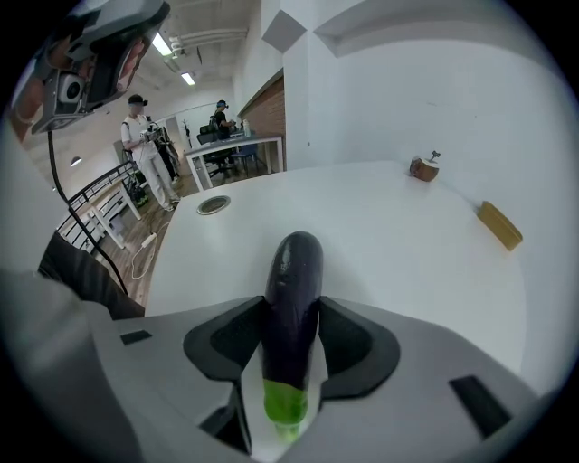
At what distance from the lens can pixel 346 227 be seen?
7.53 inches

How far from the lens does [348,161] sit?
795mm

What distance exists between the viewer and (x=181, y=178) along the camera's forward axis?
3.203 meters

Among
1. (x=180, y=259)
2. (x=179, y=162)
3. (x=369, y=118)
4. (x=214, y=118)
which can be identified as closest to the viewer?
(x=180, y=259)

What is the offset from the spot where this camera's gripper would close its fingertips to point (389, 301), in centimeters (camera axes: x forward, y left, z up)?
(0.2, -10.3, -1.7)

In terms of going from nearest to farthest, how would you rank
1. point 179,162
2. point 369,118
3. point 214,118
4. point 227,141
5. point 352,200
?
point 352,200 → point 369,118 → point 227,141 → point 214,118 → point 179,162

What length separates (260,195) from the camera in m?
0.268

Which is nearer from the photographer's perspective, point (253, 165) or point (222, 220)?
point (222, 220)

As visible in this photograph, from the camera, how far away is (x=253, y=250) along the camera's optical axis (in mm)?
165

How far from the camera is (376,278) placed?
0.128 m

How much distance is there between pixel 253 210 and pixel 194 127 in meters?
5.686

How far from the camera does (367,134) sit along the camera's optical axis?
59.5cm

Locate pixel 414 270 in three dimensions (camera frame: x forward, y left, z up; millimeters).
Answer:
(129, -150, -49)

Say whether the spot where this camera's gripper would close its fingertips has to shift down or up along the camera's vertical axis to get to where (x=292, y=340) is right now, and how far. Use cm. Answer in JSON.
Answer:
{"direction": "down", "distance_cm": 2.6}

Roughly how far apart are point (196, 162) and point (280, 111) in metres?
2.339

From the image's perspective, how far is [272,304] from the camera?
0.096m

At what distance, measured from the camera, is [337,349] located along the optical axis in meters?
0.074

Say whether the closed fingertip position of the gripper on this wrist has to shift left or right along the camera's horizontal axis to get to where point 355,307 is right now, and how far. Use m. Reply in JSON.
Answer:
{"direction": "right", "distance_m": 0.050}

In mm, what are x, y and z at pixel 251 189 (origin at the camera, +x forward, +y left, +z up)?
(292, 89, 91)

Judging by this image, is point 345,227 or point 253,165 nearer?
point 345,227

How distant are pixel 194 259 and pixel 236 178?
9.692ft

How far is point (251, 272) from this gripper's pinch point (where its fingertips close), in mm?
51

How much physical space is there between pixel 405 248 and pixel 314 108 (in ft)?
3.111

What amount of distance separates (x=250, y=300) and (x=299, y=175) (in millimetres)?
317

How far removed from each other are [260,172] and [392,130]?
9.210ft

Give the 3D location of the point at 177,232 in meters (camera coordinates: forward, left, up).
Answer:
(0.194, 0.195, -0.004)

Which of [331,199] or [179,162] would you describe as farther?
[179,162]
